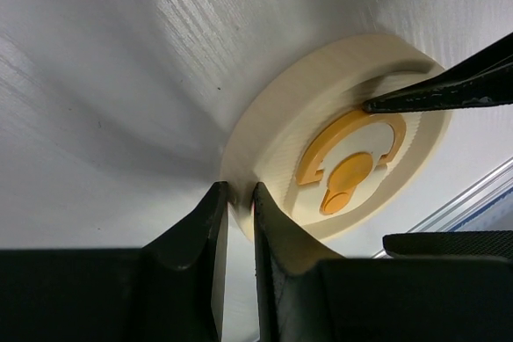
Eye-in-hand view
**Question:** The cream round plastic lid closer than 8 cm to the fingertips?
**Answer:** Yes

